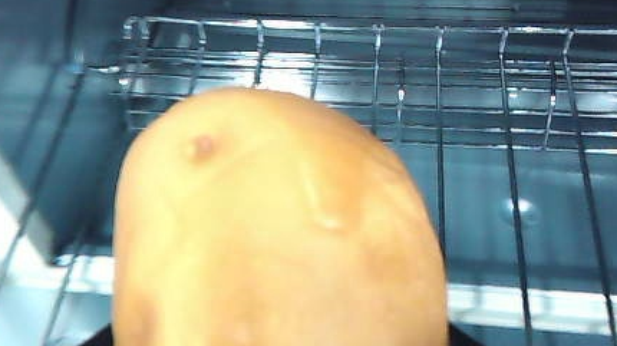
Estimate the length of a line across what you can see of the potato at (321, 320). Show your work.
Physical size ≈ 5.1 cm
Edge pixels: (114, 320), (445, 320)
Size in the image = 445 − 114 = 331 px
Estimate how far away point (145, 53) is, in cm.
32.7
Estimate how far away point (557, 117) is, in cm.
32.3
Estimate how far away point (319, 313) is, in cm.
8.6
